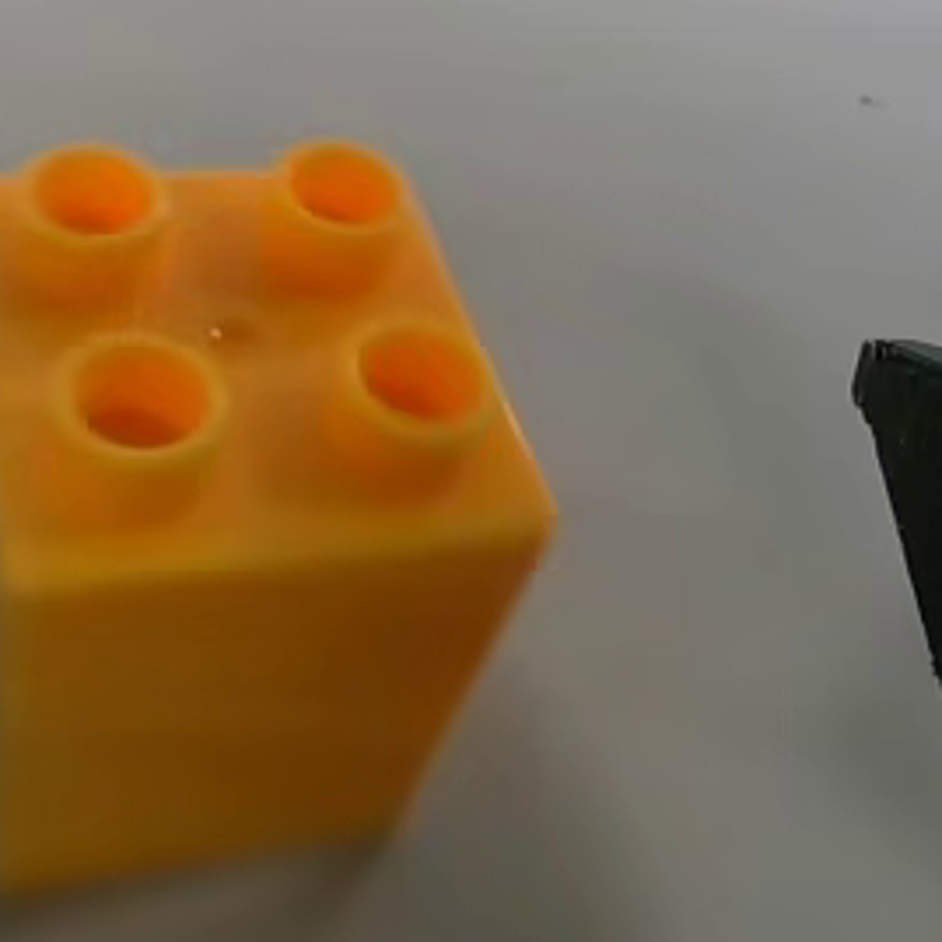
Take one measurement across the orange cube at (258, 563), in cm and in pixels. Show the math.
Real span ≈ 5.1 cm
Edges: (237, 171), (275, 852)
Span in the image = √((275 − 237)² + (852 − 171)²) = 682 px
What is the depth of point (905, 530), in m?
0.096
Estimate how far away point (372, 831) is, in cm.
10.6
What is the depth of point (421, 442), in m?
0.087
